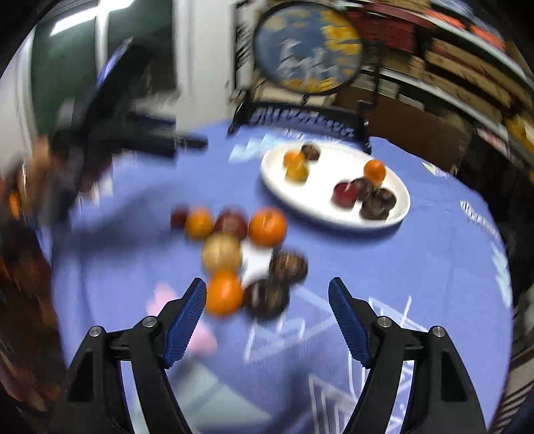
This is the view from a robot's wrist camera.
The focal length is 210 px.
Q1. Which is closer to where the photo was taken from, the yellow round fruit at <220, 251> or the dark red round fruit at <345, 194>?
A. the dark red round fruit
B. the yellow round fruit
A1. B. the yellow round fruit

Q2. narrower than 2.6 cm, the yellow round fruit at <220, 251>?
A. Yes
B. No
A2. B. No

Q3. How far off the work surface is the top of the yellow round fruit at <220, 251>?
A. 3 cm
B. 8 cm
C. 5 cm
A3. A. 3 cm

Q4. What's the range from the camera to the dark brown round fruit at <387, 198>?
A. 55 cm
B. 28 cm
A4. B. 28 cm

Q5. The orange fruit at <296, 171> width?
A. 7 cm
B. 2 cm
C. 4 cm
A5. C. 4 cm

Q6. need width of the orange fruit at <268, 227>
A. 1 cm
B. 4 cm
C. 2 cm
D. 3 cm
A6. B. 4 cm

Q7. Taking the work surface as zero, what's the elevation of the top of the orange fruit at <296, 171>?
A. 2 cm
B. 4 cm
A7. B. 4 cm

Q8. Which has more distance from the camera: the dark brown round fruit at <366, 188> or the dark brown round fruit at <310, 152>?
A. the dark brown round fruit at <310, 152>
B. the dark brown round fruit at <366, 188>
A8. A. the dark brown round fruit at <310, 152>

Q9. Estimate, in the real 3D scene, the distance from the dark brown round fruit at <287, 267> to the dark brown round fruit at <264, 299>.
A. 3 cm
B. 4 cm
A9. B. 4 cm

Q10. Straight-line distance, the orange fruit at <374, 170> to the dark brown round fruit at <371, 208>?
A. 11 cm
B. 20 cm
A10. A. 11 cm

